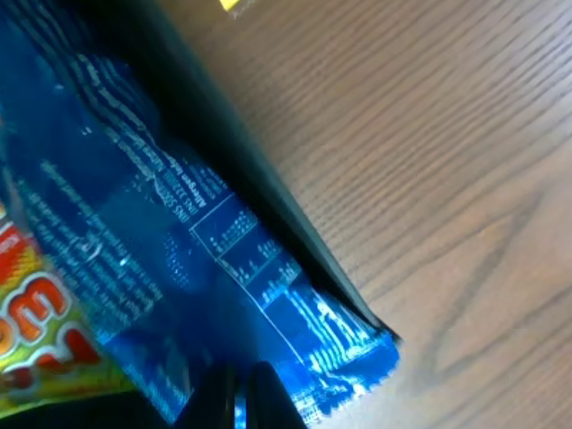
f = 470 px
the surface at column 551, row 238 vs the surface at column 218, row 398 depth delta = 17.0 cm.
camera proximity the surface at column 368, row 163 vs the surface at column 501, row 258 = The surface at column 368, row 163.
range offset the surface at column 335, row 208 behind the surface at column 228, row 89 = 2.8 cm.
